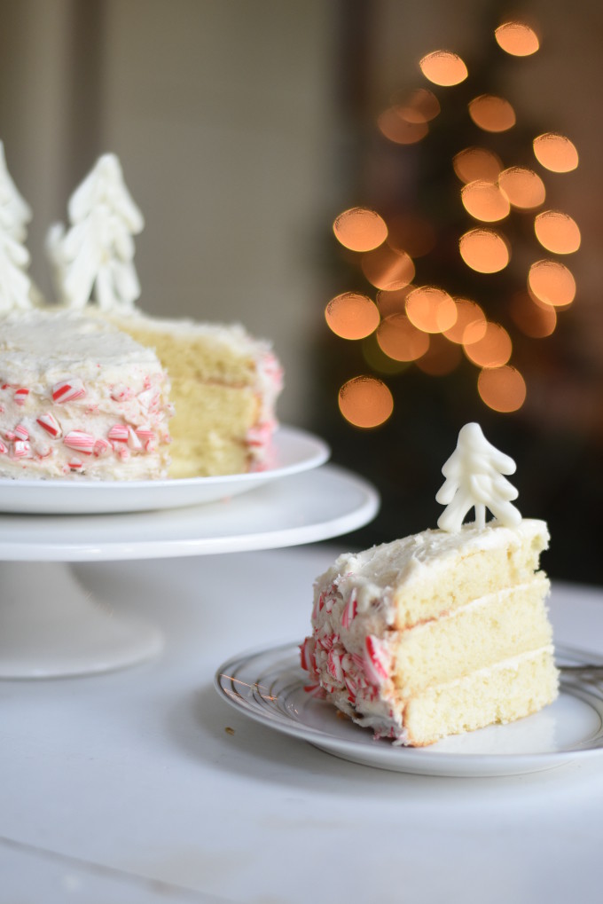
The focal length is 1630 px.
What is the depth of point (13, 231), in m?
0.87
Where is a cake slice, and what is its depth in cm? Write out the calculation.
Pixel: (436, 632)
Edge pixels: (312, 672), (548, 591)
Size in the image = sqrt((548 - 312)^2 + (672 - 591)^2) = 250 px
Actual size ≈ 9.5 cm
Distance from the camera = focal length * actual size / size in the image = 1630 * 9.5 / 250 = 61.9 cm
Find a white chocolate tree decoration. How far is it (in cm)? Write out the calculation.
Pixel: (97, 240)
Edge pixels: (84, 305), (107, 153)
Size in the image = sqrt((107 - 84)^2 + (305 - 153)^2) = 154 px
Actual size ≈ 8.6 cm
Distance from the camera = focal length * actual size / size in the image = 1630 * 8.6 / 154 = 91.0 cm
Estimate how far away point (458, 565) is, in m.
0.62
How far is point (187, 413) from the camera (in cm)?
93.0
